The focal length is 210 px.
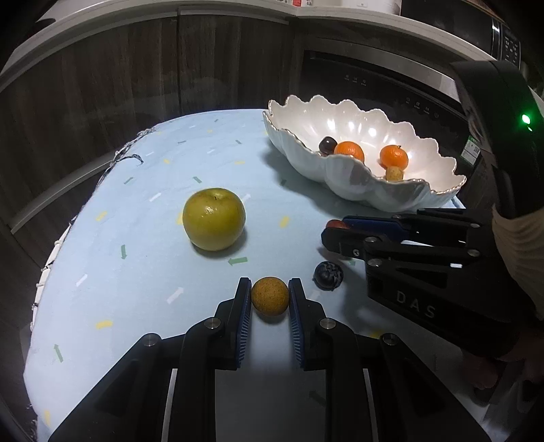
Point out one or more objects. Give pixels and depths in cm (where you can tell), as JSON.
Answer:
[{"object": "pale blue cloth", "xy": [135, 271], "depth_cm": 13.8}, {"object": "small speckled tan fruit", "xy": [270, 297], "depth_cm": 10.7}, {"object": "small dark berry", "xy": [328, 274], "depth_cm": 14.0}, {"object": "sleeve", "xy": [520, 245]}, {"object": "green apple", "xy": [214, 219], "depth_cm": 13.5}]

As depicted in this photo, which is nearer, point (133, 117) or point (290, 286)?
point (290, 286)

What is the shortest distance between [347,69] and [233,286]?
62.3 cm

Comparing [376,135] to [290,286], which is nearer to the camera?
[290,286]

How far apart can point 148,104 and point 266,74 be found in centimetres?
37.1

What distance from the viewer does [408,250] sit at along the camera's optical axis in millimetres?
86

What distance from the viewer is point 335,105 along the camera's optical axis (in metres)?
0.318

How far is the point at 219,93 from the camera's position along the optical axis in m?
0.475

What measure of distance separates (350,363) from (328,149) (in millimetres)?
267

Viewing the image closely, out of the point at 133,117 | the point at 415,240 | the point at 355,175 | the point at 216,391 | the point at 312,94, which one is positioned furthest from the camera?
the point at 312,94

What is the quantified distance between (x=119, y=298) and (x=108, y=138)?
0.437 meters

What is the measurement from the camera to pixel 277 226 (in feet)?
0.603

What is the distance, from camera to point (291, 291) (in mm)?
110

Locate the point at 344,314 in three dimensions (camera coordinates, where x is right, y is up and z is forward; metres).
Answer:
(0.053, -0.058, 0.131)

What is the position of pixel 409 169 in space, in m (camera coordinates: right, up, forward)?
(0.227, 0.100, 0.268)

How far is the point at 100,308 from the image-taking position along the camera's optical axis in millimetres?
111

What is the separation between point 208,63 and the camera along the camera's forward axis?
0.387m

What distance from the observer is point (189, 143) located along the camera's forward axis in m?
0.283
